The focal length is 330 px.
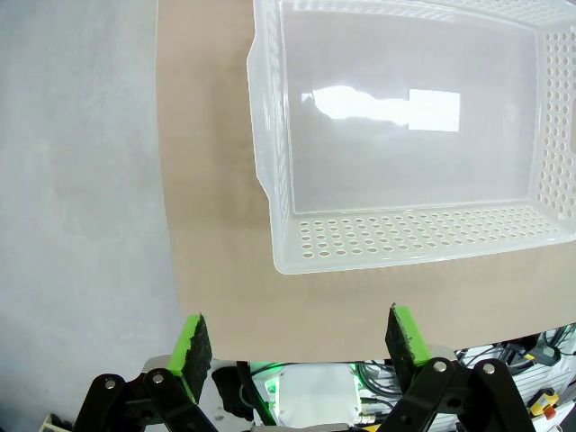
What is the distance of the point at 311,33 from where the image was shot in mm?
229

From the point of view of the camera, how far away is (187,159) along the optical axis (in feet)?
0.875

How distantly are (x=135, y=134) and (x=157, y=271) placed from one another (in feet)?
1.871

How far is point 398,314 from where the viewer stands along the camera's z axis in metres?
0.120

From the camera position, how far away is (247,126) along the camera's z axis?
0.258 m

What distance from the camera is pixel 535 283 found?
332 millimetres

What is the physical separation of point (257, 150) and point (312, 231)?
97 mm

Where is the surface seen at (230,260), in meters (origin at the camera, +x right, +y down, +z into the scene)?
(-0.055, 0.039, 0.306)

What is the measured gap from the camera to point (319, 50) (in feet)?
0.770

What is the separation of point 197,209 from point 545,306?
18.71 inches

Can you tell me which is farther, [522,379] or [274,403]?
[522,379]

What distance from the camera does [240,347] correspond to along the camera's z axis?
0.351 meters

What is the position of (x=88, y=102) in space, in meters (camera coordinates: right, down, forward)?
(-0.748, -0.442, 1.007)

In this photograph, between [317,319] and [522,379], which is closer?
[317,319]

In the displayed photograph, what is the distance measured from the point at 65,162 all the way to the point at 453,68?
1.350 metres

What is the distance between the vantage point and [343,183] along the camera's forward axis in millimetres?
279

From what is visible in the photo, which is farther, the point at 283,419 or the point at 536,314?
the point at 283,419
